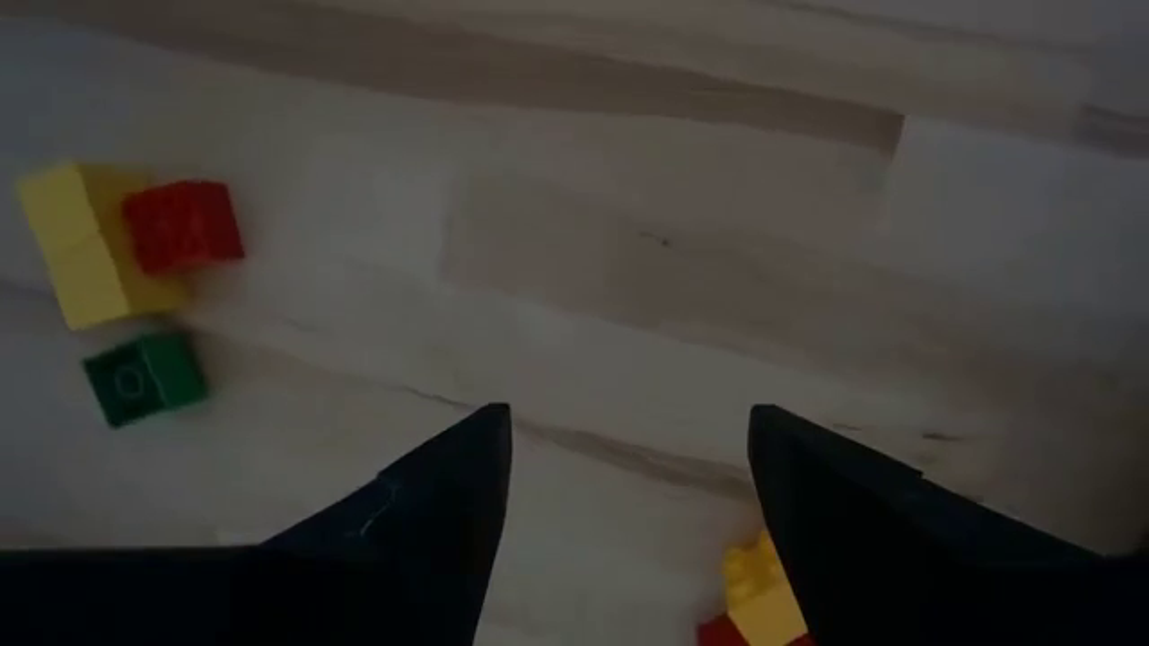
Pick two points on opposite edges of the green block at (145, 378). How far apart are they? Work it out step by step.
Physical size ≈ 2.9 cm
Opposite edges: (131, 341), (158, 409)
Apparent size = sqrt((158 - 131)^2 + (409 - 341)^2) = 73 px
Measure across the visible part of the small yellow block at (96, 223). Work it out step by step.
Physical size ≈ 5.9 cm
Opposite edges: (75, 163), (128, 314)
Apparent size = sqrt((128 - 75)^2 + (314 - 163)^2) = 160 px
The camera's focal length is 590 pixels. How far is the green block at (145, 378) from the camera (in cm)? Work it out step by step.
Depth = focal length * physical size / apparent size = 590 * 2.9 / 73 = 23.4 cm
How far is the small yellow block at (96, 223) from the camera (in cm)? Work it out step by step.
Depth = focal length * physical size / apparent size = 590 * 5.9 / 160 = 21.8 cm
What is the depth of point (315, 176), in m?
0.232
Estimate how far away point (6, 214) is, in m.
0.260
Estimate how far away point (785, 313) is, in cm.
20.9
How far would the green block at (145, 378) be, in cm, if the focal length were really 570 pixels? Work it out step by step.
Depth = focal length * physical size / apparent size = 570 * 2.9 / 73 = 22.6 cm
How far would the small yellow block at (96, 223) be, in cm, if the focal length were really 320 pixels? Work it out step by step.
Depth = focal length * physical size / apparent size = 320 * 5.9 / 160 = 11.8 cm
